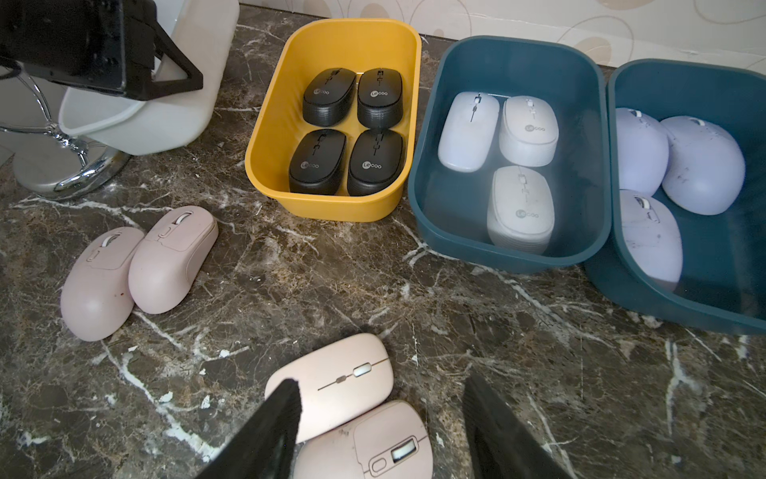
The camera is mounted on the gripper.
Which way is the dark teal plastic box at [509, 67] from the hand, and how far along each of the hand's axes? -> 14.7 cm to the right, 11.4 cm up, 30.5 cm forward
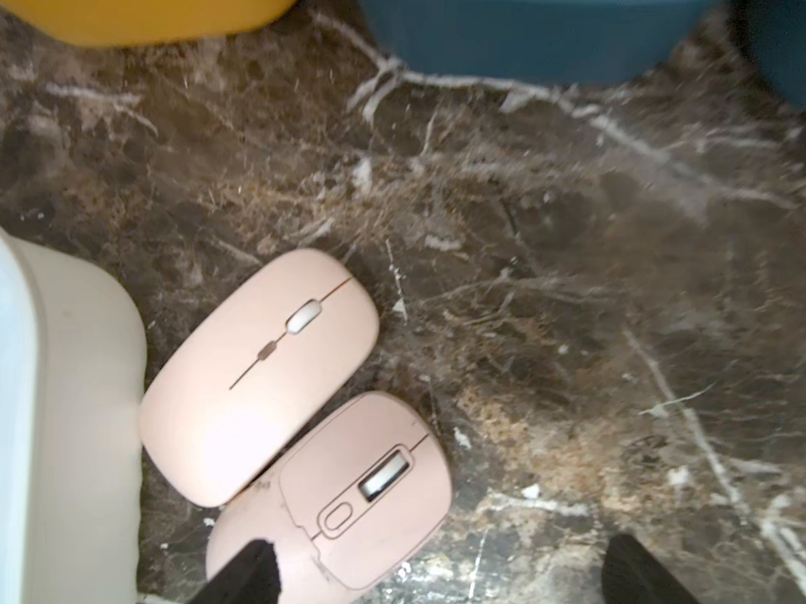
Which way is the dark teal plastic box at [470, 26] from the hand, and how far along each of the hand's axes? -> 0.9 cm to the right, 10.5 cm up, 10.8 cm forward
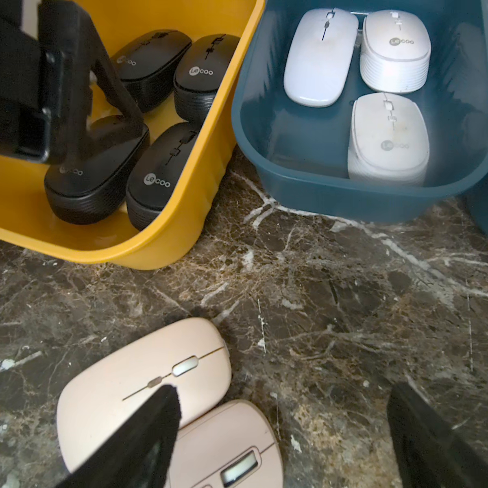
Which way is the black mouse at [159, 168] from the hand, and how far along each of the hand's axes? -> 9.3 cm to the left, 4.3 cm up, 13.9 cm forward
